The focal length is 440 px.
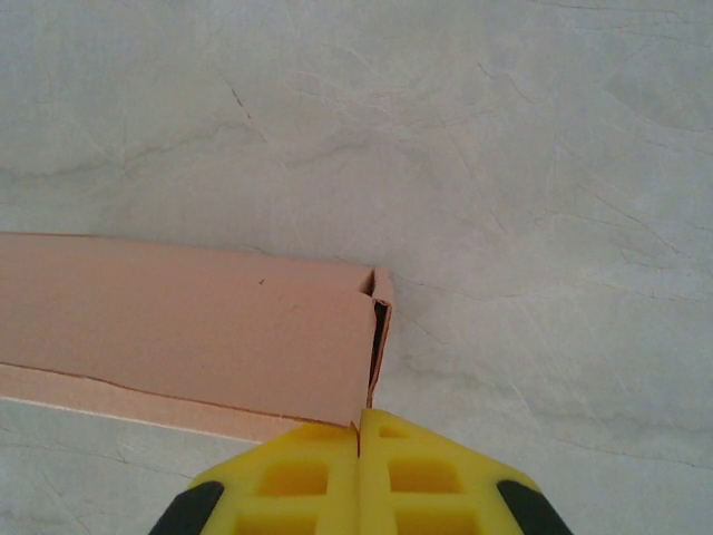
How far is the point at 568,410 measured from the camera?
0.674 feet

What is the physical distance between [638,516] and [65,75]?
0.358 m

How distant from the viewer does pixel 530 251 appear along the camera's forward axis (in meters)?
0.207

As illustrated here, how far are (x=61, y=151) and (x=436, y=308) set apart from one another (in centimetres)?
20.8

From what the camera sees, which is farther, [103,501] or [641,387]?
[103,501]

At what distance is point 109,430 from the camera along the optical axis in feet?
0.733

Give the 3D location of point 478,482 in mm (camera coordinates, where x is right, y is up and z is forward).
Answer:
(18, -31, 63)

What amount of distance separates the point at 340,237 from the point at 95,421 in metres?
0.158

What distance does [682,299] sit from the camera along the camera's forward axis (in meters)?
0.202

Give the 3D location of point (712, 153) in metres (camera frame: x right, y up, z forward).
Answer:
(0.167, 0.054, 0.201)

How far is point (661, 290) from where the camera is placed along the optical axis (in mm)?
202

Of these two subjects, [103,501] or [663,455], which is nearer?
[663,455]

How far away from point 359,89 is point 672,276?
0.172 meters

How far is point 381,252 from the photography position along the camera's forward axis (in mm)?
213

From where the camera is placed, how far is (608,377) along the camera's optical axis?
20.4 centimetres

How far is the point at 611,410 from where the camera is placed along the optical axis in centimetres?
20.4

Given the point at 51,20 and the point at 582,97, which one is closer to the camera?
the point at 582,97

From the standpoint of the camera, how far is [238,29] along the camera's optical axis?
219 millimetres

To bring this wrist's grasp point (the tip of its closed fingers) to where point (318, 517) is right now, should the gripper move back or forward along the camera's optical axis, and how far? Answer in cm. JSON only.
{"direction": "back", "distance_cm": 3.5}

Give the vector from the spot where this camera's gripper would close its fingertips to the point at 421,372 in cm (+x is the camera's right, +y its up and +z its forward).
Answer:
(3.2, -1.5, 11.8)

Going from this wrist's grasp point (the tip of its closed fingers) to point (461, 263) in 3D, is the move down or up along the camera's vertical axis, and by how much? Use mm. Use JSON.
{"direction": "up", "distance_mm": 38}

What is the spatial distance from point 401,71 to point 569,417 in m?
0.184

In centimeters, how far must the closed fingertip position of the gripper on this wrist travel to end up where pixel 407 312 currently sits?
12.2

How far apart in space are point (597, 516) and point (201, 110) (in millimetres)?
275

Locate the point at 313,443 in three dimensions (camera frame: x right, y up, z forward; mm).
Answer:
(-7, -30, 76)
